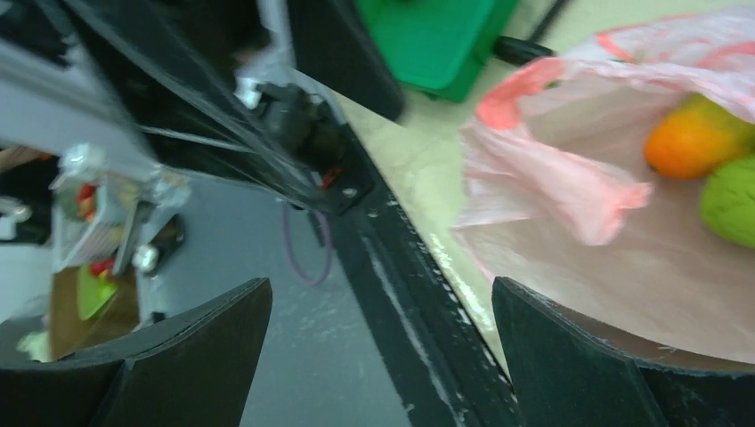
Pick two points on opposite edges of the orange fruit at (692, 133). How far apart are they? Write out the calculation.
Physical span ≈ 5.3 cm
Endpoints: (673, 110), (718, 165)
Span in pixels = √((718 − 673)² + (165 − 110)²) = 71 px
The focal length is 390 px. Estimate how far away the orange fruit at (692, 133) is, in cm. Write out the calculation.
Depth = focal length × physical span ÷ span in pixels = 390 × 5.3 ÷ 71 = 29.1 cm
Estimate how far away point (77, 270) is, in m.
1.49
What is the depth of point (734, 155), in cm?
27.6
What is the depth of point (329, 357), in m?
0.48
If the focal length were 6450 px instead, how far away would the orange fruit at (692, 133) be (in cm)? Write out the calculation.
Depth = focal length × physical span ÷ span in pixels = 6450 × 5.3 ÷ 71 = 481.5 cm
